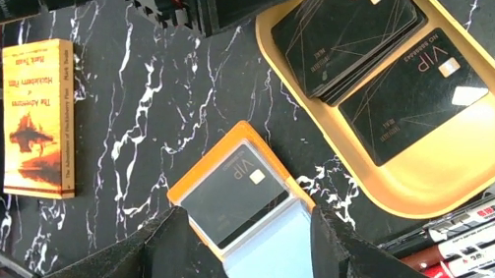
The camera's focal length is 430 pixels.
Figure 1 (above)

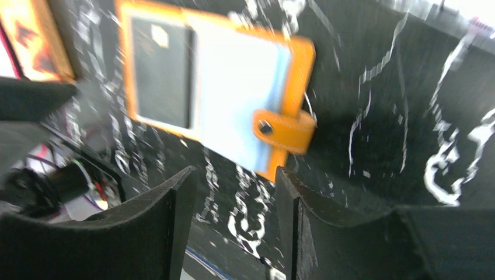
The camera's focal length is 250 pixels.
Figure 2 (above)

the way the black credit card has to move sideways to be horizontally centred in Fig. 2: right.
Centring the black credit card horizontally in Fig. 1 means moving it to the left.
